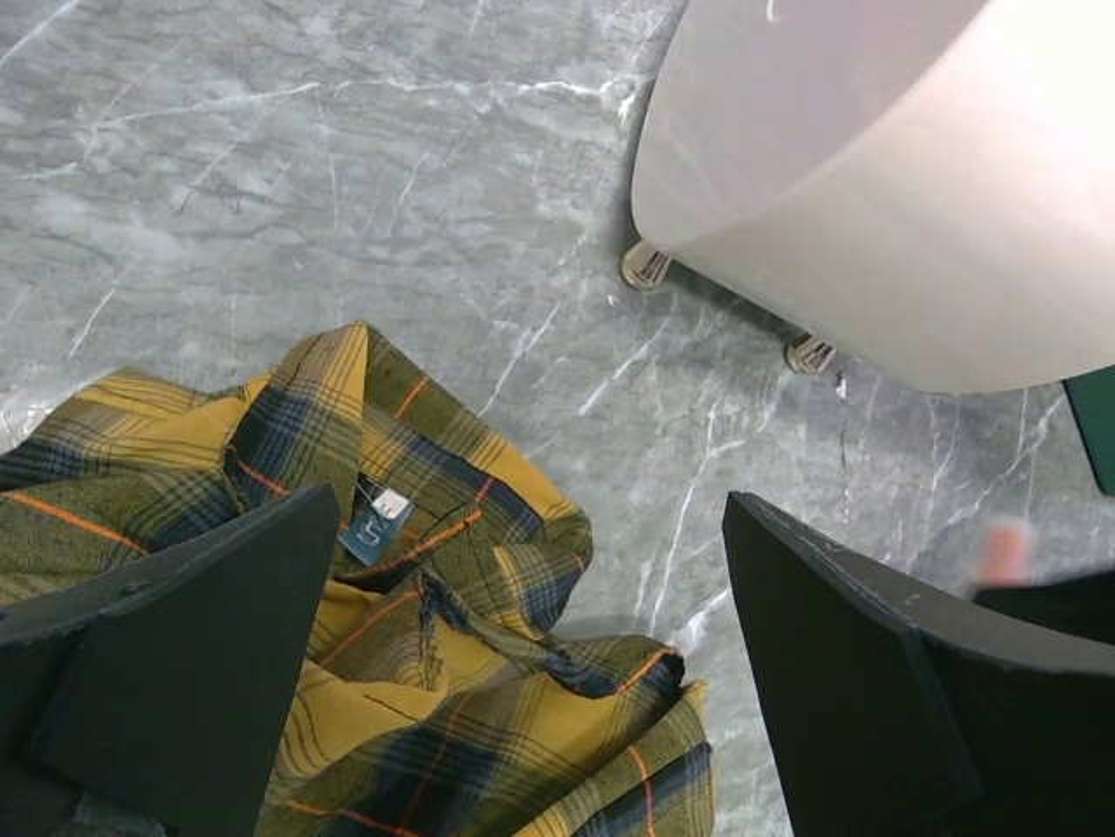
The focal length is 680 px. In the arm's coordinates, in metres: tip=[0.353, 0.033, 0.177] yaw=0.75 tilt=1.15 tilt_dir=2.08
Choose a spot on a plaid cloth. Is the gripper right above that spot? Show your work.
Plaid cloth: at (532, 757)
Spot straight below the gripper: (388, 530)
Error right in the picture ≈ 0.068 m
Error up in the picture ≈ -0.091 m
Picture right, in the arm's axes = (cos(yaw), sin(yaw)) = (cos(0.75), sin(0.75)) = (0.732, 0.682)
Picture up, in the arm's axes = (-sin(yaw), cos(yaw)) = (-0.682, 0.732)
Move = error right × picture right + error up × picture up = 0.068 × (0.732, 0.682) + (-0.091) × (-0.682, 0.732) = (0.112, -0.020) m
Goal = tip + move = (0.353, 0.033) + (0.112, -0.020) = (0.465, 0.013) m
Length of the move = √(0.112² + (-0.020)²) = 0.114 m
Lined up (within 0.02 m)? 0.114 ≥ 0.02, so no
